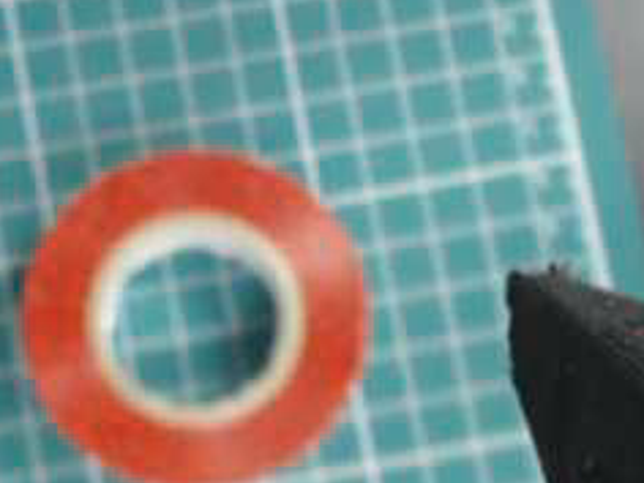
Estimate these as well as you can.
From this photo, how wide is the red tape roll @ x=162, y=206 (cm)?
Approx. 6.0 cm
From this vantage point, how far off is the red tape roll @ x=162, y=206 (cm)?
Approx. 30.9 cm
